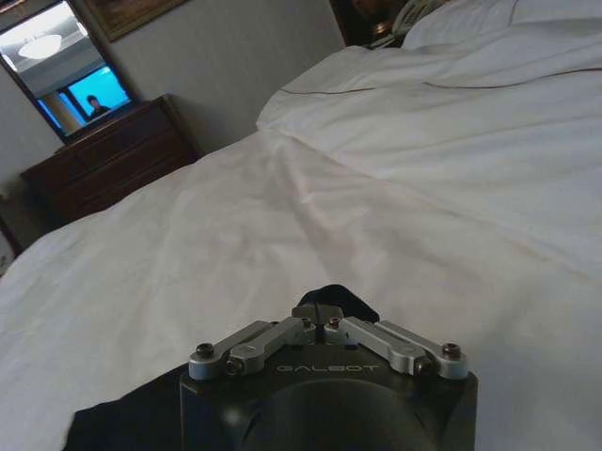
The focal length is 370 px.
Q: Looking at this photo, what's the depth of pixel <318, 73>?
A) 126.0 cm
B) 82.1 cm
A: A
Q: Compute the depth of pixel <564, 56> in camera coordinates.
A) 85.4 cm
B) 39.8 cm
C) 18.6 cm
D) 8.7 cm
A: B
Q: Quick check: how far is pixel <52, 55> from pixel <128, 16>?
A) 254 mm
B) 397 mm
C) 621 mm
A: C
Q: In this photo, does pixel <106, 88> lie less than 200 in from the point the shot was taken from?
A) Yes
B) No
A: A
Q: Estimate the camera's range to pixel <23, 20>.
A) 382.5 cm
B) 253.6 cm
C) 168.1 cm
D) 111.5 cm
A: B
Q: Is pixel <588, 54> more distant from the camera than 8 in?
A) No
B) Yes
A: B
